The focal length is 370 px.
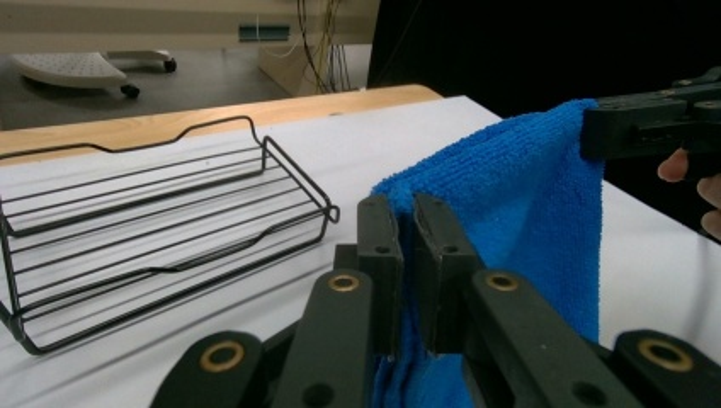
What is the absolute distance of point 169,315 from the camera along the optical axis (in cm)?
24.3

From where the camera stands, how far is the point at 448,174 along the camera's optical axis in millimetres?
116

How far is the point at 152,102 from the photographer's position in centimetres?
159.4

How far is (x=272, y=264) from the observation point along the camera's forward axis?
0.960 ft

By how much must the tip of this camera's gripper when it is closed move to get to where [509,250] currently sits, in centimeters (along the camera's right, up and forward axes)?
(5.6, -1.3, 4.8)

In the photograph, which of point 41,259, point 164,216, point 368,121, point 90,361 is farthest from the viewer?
point 368,121

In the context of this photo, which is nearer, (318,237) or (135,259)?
(135,259)

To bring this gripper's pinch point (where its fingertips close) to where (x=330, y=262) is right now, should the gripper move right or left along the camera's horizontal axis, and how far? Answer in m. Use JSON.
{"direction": "left", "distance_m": 0.035}

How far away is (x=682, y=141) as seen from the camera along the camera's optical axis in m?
0.16

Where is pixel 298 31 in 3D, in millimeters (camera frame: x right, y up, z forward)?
(-259, 714, 1519)

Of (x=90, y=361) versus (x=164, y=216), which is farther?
(x=164, y=216)

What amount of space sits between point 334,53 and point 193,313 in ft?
5.34

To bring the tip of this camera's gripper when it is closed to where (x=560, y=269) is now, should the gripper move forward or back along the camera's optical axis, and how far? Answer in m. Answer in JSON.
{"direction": "forward", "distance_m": 0.061}

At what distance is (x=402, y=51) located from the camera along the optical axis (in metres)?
1.42

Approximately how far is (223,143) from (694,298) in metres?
0.50

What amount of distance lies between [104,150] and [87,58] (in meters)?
1.61

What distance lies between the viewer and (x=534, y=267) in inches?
6.75

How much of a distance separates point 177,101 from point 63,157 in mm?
1463

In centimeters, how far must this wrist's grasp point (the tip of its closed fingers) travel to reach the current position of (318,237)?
21.2

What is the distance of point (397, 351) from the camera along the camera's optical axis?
0.09 meters

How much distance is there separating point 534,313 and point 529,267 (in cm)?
12.2

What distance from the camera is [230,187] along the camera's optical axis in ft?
1.15

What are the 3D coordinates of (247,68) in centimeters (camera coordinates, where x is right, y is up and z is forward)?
(-64.3, 76.6, 208.0)

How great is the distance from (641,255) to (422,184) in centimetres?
40.9

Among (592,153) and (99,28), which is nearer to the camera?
(592,153)

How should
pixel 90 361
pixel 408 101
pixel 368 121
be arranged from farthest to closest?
pixel 408 101
pixel 368 121
pixel 90 361

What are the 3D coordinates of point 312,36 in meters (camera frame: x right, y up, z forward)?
(-0.208, 0.709, 1.554)
